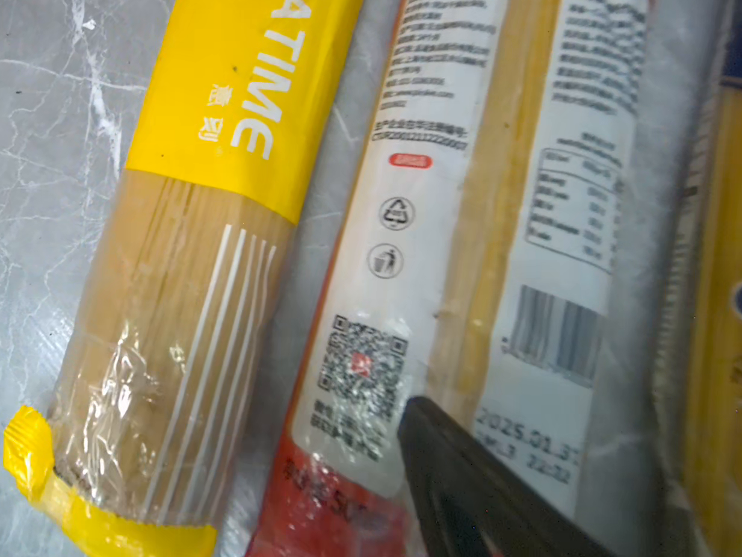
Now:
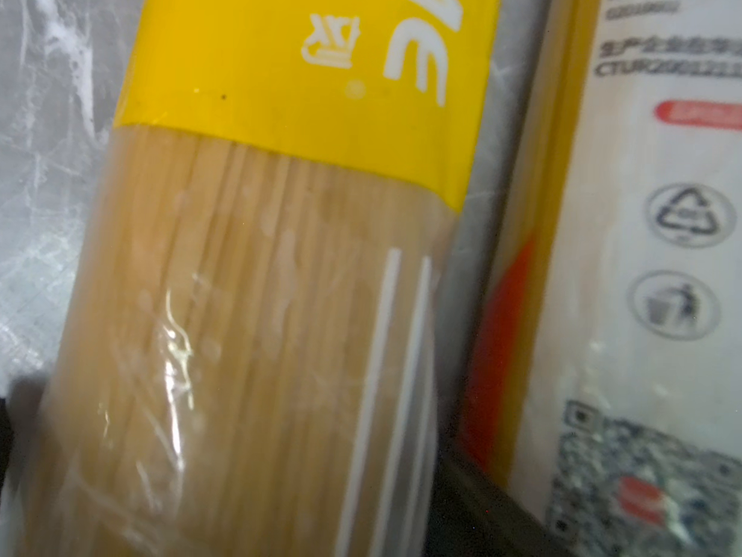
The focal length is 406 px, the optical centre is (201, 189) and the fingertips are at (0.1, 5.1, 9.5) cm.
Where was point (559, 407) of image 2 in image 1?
[332, 319]
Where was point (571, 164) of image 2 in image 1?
[357, 189]
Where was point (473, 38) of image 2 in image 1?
[292, 125]
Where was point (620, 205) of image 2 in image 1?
[369, 209]
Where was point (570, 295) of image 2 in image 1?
[345, 258]
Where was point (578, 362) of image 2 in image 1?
[343, 294]
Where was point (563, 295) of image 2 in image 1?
[343, 260]
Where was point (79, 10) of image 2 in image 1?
[116, 112]
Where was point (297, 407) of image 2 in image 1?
[180, 296]
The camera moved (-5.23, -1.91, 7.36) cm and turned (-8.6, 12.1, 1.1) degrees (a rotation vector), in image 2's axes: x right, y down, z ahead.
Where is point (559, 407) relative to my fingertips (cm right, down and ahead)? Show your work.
Same point in image 1: (332, 319)
Lens distortion: small
With the camera's turn undone = (332, 319) rotated by (8.6, -12.1, -1.1) degrees = (241, 249)
Shift in x = 241 - 559 = -318 px
Pixels from centre = 241 - 201 = 40 px
Depth = (focal length × move right - pixels from centre × move ahead) / shift = (406 × (-5.23) - 40 × 7.36) / (-318) = (-2123.38 - 294.4) / (-318) = -2417.78 / (-318) = 7.6 cm
Right of the camera ≈ 6.7 cm
Down from the camera ≈ 3.8 cm
From the fingertips = (right, down, depth) - fingertips = (6.7, 3.8, 7.6) - (0.1, 5.1, 9.5) = (6.6, -1.3, -1.9) cm
Would the fingertips close on that exact spot? no
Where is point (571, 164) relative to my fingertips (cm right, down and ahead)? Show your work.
Same point in image 1: (357, 189)
Lens distortion: small
With the camera's turn undone = (357, 189) rotated by (8.6, -12.1, -1.1) degrees = (265, 127)
Shift in x = 265 - 571 = -306 px
Pixels from centre = 265 - 201 = 64 px
Depth = (focal length × move right - pixels from centre × move ahead) / shift = (406 × (-5.23) - 64 × 7.36) / (-306) = (-2123.38 - 471.04) / (-306) = -2594.42 / (-306) = 8.5 cm
Right of the camera = (x - centre x) × depth / focal length = (571 - 201) × 8.5 / 406 = 7.7 cm
Down from the camera = (y - centre y) × depth / focal length = (164 - 189) × 8.5 / 406 = -0.5 cm
From the fingertips = (right, down, depth) - fingertips = (7.7, -0.5, 8.5) - (0.1, 5.1, 9.5) = (7.6, -5.6, -1.0) cm
Would the fingertips close on that exact spot? no
